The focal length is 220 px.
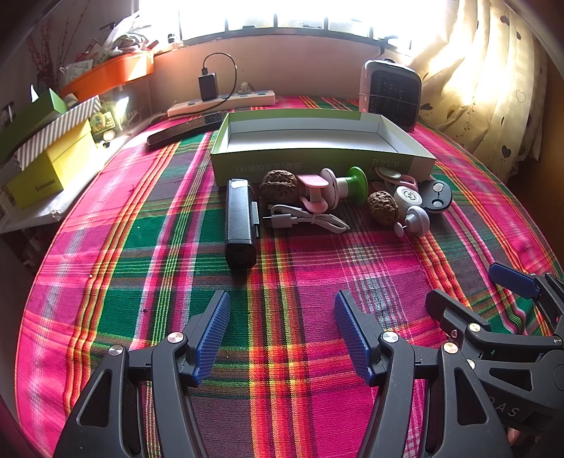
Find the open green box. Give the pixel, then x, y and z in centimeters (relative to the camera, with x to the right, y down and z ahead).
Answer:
[317, 155], at (3.2, -7.4, 18.1)

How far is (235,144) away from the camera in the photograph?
0.859 feet

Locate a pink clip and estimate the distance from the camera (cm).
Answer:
(316, 196), 15.8 cm

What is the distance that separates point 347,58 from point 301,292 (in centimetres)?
64.7

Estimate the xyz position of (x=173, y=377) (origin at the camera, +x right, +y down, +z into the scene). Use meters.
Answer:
(-0.034, 0.044, 0.052)

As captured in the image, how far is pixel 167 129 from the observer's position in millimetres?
315

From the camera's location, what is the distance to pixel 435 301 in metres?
0.106

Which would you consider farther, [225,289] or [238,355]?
[225,289]

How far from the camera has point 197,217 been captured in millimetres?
172

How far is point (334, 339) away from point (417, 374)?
54 mm

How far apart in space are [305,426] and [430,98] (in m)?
0.741

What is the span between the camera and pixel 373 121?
0.285 meters

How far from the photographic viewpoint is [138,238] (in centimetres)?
15.8

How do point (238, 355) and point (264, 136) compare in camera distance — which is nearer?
point (238, 355)

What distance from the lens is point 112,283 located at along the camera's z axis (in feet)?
0.418

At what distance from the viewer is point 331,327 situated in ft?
0.369

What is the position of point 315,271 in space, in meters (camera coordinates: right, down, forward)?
(0.021, 0.021, 0.137)

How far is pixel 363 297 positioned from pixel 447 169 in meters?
0.274

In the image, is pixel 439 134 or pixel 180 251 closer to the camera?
pixel 180 251
